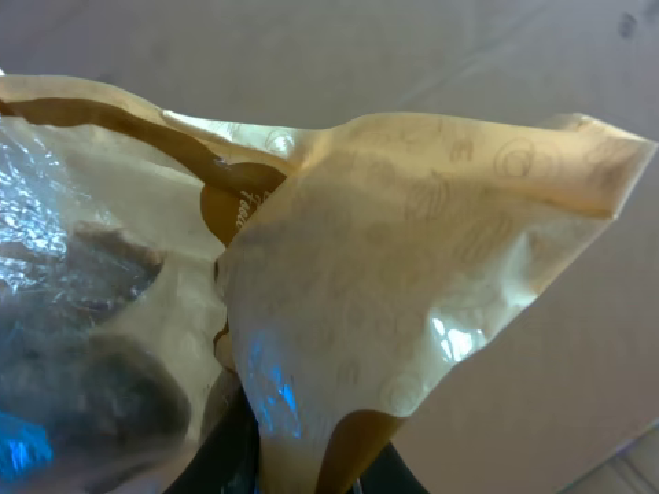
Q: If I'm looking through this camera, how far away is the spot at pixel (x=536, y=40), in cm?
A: 26.1
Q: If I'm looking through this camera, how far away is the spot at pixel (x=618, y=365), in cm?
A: 49.0
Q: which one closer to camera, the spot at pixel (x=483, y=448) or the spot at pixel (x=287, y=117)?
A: spot at pixel (x=287, y=117)
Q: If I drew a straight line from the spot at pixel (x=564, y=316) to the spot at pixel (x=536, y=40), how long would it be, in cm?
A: 25.1
